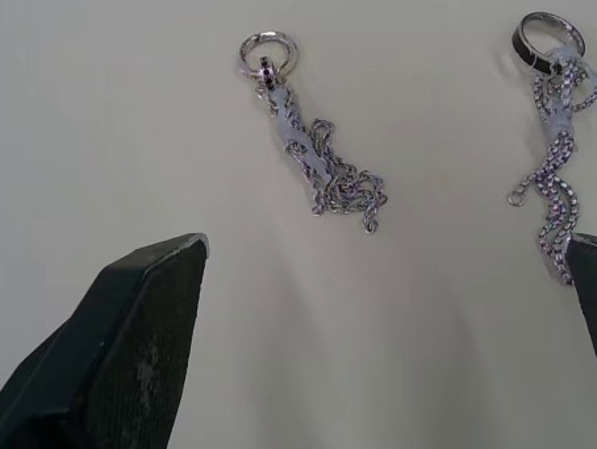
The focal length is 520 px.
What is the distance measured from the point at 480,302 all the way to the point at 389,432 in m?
0.041

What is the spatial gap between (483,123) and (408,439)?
93 millimetres

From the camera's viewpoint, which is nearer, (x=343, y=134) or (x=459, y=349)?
(x=459, y=349)

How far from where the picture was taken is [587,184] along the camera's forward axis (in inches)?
5.67

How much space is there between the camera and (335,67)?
170 millimetres

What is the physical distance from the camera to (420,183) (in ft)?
0.502

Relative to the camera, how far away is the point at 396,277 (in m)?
0.145

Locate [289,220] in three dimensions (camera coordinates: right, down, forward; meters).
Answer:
(-0.002, -0.001, 0.156)

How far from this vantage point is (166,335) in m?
0.081

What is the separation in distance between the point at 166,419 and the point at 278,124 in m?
0.107

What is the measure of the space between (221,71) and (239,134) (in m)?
0.026

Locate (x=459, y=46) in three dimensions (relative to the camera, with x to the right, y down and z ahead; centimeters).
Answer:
(5.3, -5.9, 16.5)

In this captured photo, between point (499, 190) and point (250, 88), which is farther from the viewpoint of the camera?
point (250, 88)

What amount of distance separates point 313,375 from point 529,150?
9.1 centimetres

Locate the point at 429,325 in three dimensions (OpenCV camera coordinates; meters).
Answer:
(0.035, 0.027, 0.139)

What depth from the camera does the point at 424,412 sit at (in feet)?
0.434

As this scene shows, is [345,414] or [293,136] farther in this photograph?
[293,136]

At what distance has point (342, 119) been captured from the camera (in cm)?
16.4

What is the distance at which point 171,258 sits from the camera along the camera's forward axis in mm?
85

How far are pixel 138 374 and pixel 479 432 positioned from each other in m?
0.092

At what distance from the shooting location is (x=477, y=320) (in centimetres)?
13.7
